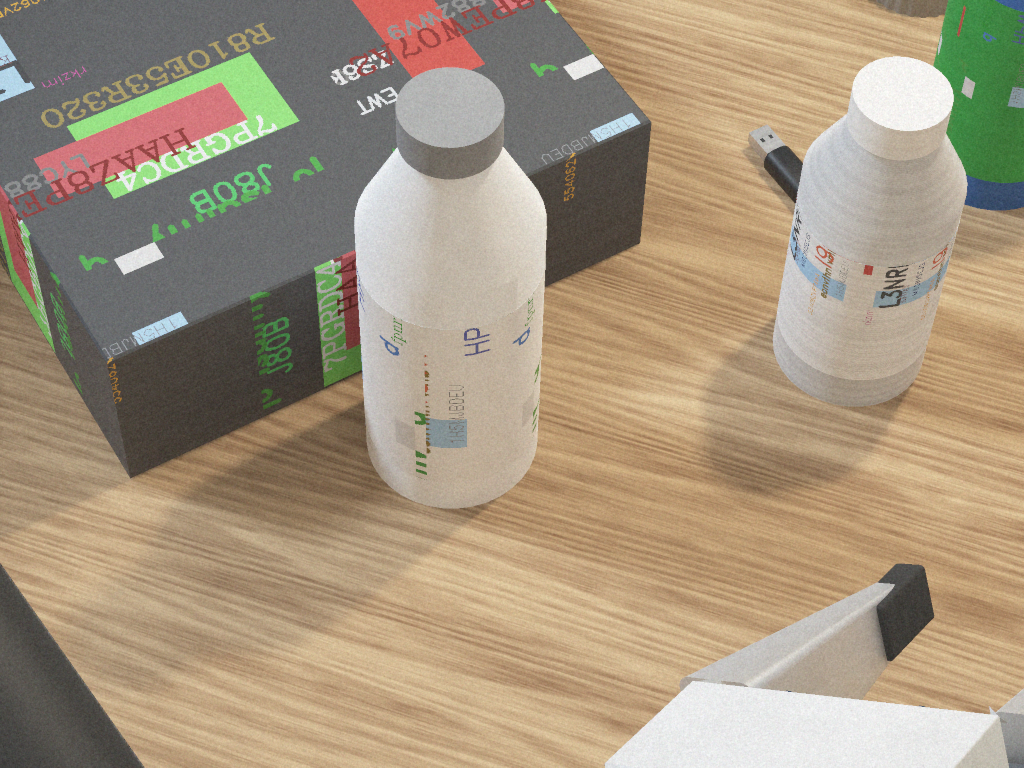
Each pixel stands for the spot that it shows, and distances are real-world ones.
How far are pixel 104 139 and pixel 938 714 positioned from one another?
376 mm

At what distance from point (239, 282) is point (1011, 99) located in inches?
10.51

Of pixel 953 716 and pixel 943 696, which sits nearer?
pixel 953 716

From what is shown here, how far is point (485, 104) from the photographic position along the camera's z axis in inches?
25.71

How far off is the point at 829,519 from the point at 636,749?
253 mm

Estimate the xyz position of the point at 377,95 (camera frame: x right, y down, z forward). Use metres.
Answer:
(-0.044, -0.095, 0.783)

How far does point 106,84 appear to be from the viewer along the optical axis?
0.784 m

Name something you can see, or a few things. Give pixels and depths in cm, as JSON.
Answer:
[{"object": "bottle", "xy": [451, 298], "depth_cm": 67.6}]

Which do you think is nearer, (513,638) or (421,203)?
(421,203)

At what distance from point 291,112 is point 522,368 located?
127 mm

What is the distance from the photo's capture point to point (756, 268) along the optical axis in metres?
0.825

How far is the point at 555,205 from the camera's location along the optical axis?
0.785 m

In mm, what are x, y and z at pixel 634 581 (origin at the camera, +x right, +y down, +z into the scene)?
(39, 62, 749)

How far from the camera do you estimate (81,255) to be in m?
0.741

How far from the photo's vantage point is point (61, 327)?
76.3 cm

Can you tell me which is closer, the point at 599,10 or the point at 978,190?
the point at 978,190

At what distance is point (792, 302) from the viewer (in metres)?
0.770

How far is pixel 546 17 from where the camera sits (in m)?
0.805
